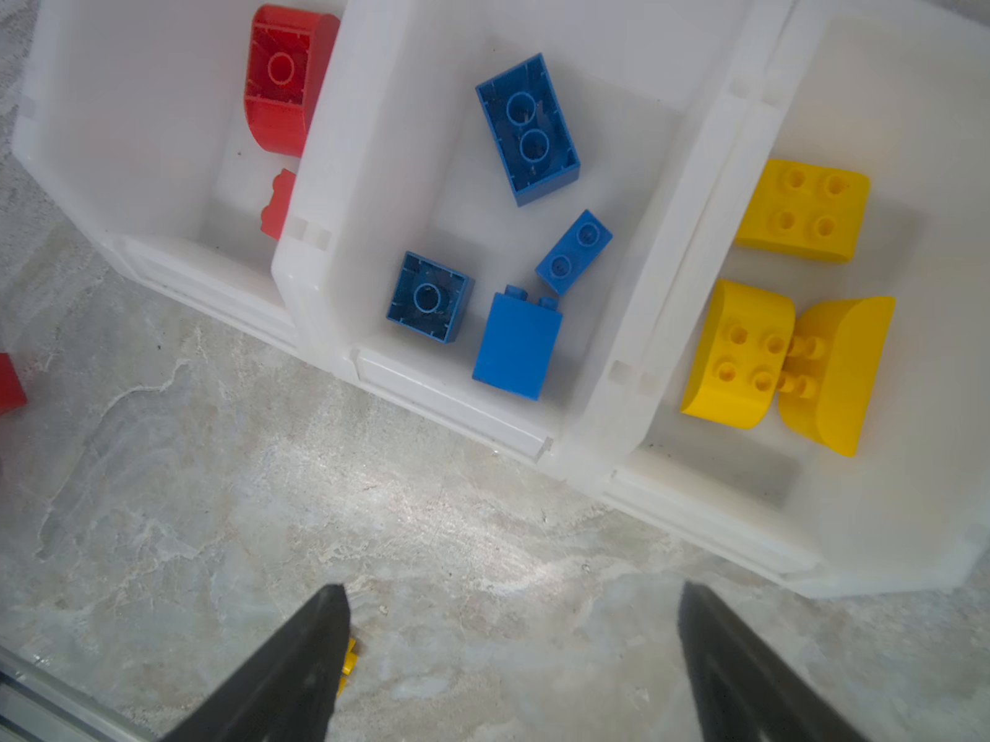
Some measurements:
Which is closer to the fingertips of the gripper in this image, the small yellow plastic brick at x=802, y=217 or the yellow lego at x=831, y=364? yellow lego
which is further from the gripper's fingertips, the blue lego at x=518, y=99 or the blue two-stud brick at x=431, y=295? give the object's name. blue lego
